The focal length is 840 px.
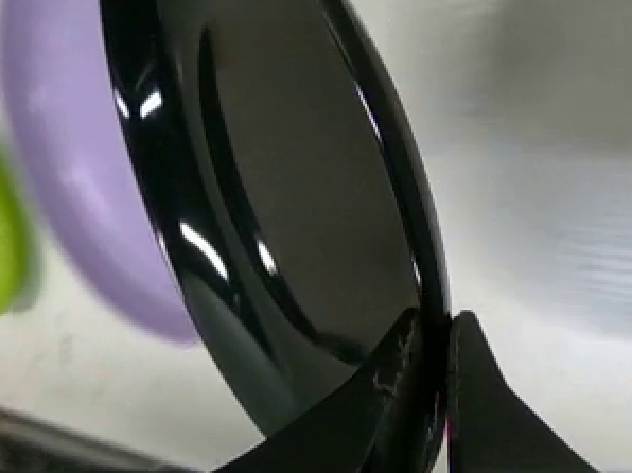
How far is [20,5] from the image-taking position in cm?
42.9

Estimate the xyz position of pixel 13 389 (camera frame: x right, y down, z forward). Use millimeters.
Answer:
(-211, 109, 644)

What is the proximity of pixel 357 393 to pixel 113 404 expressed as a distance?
1.539 ft

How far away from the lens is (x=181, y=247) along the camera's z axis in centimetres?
24.2

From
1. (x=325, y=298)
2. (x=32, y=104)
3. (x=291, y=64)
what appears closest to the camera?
(x=291, y=64)

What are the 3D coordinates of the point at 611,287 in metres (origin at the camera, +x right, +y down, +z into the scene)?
(0.098, 0.017, 0.266)

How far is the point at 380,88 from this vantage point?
0.129 meters

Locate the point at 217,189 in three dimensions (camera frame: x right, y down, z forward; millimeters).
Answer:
(-24, -12, 223)

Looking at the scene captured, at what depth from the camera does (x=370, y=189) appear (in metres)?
0.174

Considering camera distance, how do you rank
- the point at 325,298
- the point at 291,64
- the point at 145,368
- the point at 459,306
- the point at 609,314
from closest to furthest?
the point at 291,64
the point at 325,298
the point at 609,314
the point at 459,306
the point at 145,368

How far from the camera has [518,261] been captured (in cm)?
29.0

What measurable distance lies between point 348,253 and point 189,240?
0.064 m

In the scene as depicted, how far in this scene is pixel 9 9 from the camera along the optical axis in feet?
1.418

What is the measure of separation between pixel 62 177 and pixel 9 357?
0.218 metres

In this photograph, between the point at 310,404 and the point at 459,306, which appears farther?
the point at 459,306

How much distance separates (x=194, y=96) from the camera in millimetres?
214

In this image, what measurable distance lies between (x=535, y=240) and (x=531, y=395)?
0.064 metres

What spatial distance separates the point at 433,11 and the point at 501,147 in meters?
0.052

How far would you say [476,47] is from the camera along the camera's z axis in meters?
0.273

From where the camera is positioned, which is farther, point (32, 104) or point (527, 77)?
point (32, 104)

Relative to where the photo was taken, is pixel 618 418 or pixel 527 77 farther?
pixel 618 418

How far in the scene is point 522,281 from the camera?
29.2 centimetres

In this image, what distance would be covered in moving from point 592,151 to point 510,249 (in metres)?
0.052
